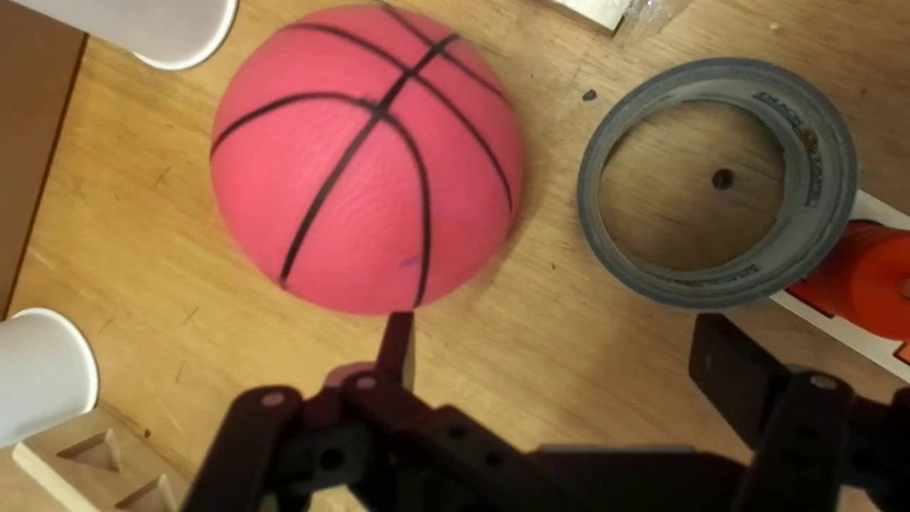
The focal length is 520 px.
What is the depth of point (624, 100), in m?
0.19
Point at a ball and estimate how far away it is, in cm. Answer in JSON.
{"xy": [367, 158], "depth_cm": 16.9}
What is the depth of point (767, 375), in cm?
12.6
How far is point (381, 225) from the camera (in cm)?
17.7
